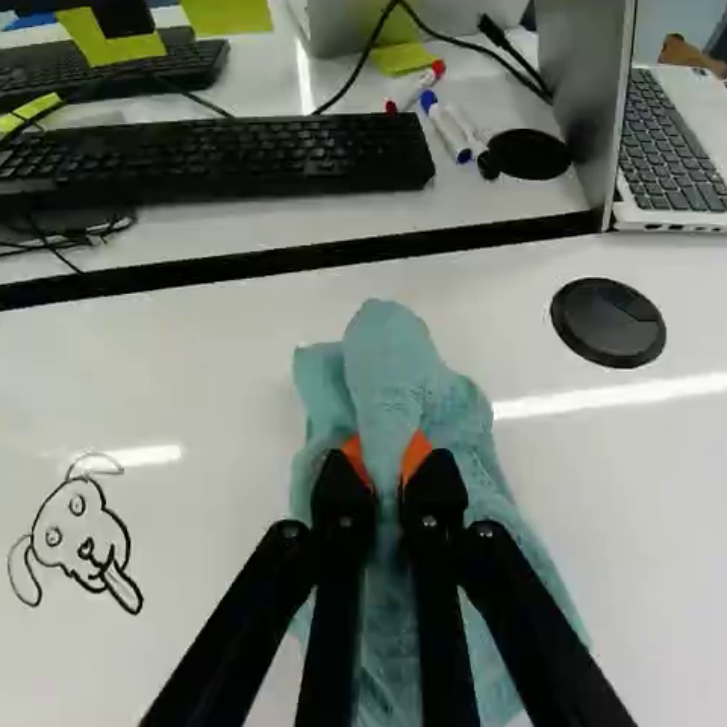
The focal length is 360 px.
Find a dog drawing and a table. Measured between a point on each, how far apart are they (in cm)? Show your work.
Dog drawing: at (78, 538), depth ≈ 22.4 cm
Table: at (711, 553), depth ≈ 21.8 cm
Gap in the image plane ≈ 39.5 cm
Depth gap = 22.4 − 21.8 = 0.6 cm
Total distance = √(gap in the image plane² + depth gap²) = √(39.5² + 0.6²) = 39.5 cm
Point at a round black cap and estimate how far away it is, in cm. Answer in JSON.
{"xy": [609, 321], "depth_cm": 29.4}
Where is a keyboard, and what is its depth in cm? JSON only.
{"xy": [205, 159], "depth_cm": 34.3}
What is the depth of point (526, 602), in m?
0.100
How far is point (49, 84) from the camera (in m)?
0.427
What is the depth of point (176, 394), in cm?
26.8
